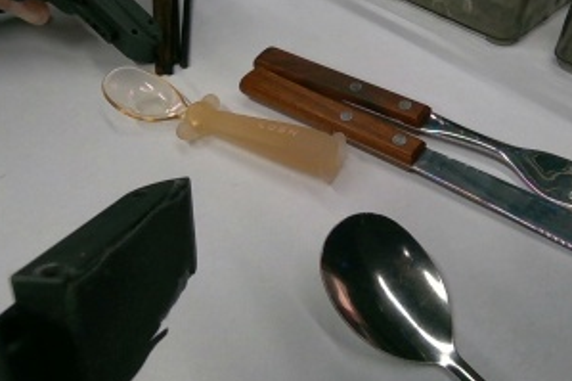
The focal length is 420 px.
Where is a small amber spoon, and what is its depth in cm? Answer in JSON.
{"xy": [251, 133], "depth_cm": 18.1}
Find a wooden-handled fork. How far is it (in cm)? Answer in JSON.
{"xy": [557, 165], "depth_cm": 16.6}
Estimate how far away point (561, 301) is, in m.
0.133
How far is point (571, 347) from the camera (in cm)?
12.4
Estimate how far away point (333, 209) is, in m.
0.164
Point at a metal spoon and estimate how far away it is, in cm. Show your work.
Pixel: (385, 286)
Opposite edges: (370, 343), (444, 283)
Size in pixels = sqrt((444 - 370)^2 + (343 - 283)^2) = 95 px
Physical size: about 3.1 cm
Depth = focal length * physical size / size in pixels = 420 * 3.1 / 95 = 13.7 cm
